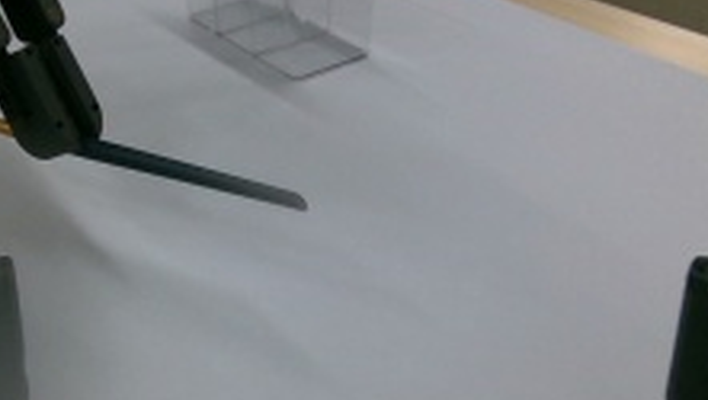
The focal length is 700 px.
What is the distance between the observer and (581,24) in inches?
19.98

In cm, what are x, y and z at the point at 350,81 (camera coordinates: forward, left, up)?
(40.4, 0.3, 6.7)

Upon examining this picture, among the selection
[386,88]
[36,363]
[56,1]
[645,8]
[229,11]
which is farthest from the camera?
[645,8]

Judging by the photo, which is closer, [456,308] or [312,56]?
[456,308]

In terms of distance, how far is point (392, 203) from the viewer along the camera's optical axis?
0.311m

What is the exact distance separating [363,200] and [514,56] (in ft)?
0.572

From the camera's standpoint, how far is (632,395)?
9.02 inches

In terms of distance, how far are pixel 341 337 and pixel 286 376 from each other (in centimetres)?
2.6

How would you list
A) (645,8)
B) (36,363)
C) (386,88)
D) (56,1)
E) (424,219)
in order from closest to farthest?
(36,363) → (56,1) → (424,219) → (386,88) → (645,8)

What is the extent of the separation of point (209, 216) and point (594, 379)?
164mm

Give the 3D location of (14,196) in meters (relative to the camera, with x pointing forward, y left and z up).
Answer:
(0.308, 0.157, 0.002)

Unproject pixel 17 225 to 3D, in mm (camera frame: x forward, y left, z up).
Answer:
(291, 147, -11)

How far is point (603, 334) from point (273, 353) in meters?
0.115

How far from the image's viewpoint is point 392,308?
25.8cm

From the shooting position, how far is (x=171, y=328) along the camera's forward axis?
245 mm

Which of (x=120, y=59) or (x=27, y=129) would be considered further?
(x=120, y=59)

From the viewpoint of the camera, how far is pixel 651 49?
0.479m

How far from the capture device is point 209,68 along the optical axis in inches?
16.37

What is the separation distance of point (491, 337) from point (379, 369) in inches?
1.68

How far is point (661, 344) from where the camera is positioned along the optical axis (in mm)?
248

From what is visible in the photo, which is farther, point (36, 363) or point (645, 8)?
point (645, 8)

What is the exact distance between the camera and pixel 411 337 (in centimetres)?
24.6

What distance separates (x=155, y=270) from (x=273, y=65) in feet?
0.595
